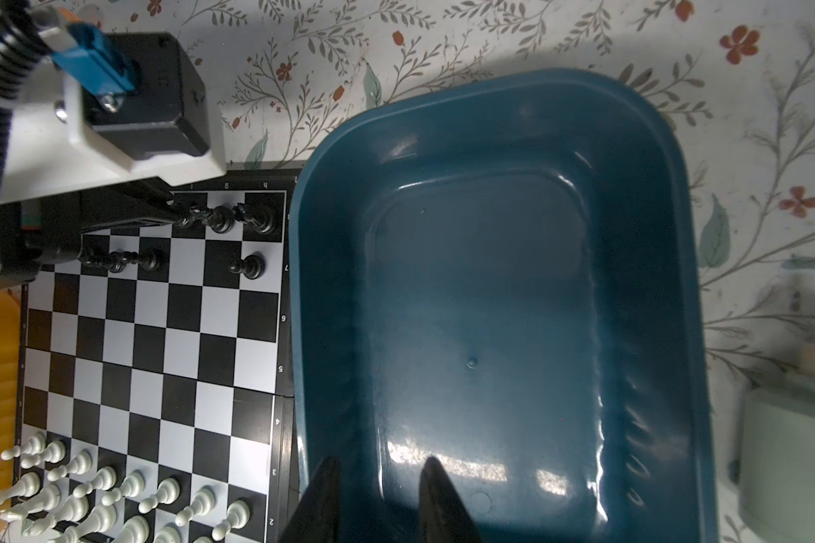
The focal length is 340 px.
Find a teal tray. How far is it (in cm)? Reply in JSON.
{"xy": [489, 303], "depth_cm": 19.9}
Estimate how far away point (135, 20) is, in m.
0.286
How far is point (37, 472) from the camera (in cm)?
29.3
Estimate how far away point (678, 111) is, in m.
0.177
